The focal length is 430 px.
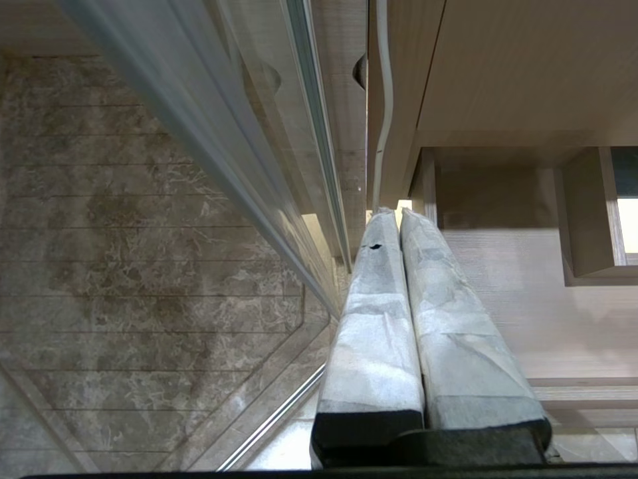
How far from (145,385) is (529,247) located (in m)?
0.76

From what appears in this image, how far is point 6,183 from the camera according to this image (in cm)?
102.7

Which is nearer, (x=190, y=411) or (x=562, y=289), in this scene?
(x=562, y=289)

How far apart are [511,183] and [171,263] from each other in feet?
2.27

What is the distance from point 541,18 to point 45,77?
1150 millimetres

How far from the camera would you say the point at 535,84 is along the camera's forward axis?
0.40 metres

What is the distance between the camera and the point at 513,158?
1.993 ft

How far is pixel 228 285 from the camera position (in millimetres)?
919

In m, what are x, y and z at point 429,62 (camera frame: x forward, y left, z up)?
(0.371, -0.097, 0.155)

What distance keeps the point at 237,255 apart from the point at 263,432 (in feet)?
1.17

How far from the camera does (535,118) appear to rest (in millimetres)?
456

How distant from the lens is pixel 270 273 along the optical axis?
0.92 meters

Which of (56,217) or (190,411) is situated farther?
(56,217)

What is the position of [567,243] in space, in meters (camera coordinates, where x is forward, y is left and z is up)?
(0.644, -0.392, -0.006)

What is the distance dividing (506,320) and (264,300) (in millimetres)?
481

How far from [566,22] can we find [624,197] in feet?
1.72

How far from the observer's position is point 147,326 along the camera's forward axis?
906mm

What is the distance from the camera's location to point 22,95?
3.567 ft

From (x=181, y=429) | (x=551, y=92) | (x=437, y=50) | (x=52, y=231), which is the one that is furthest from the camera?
(x=52, y=231)

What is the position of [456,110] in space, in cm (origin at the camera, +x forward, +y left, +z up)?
(45.0, -14.7, 13.8)

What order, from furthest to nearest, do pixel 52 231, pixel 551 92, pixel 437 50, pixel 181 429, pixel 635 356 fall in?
pixel 52 231 → pixel 181 429 → pixel 635 356 → pixel 551 92 → pixel 437 50

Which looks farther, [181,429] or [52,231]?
[52,231]

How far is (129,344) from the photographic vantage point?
0.90 m
